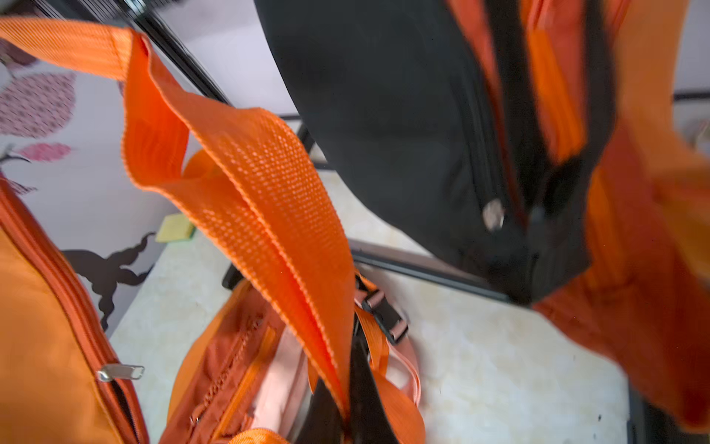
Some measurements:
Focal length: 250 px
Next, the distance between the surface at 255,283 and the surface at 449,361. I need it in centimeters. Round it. About 33 centimeters.
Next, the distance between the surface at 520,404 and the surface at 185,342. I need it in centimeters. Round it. About 55 centimeters.
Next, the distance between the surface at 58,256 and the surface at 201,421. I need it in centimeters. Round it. About 29 centimeters.
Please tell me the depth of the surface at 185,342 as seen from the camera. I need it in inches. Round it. Depth: 19 inches.
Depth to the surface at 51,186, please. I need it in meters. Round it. Roughly 0.51 meters.
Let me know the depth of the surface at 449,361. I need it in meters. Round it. Approximately 0.31 meters.
